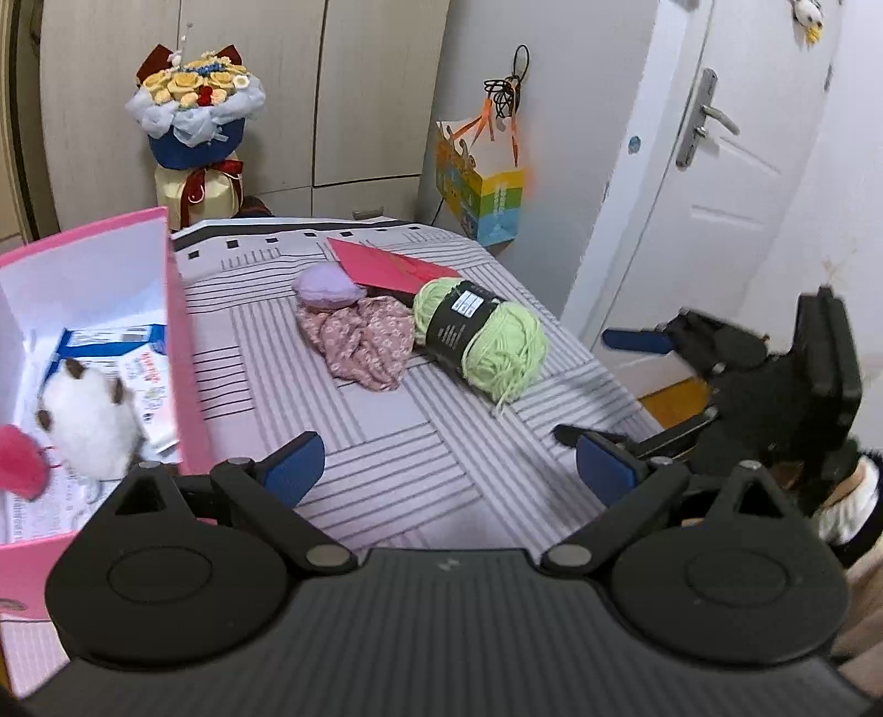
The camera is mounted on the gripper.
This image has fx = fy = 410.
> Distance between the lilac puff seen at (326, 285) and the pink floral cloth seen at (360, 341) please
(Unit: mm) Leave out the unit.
54
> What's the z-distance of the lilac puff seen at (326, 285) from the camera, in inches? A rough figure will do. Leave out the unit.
13
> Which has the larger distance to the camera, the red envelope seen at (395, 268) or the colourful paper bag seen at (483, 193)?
colourful paper bag
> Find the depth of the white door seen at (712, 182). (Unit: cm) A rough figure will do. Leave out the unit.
75
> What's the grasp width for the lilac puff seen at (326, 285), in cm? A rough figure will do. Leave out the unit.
5
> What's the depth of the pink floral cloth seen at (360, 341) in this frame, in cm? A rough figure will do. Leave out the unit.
33
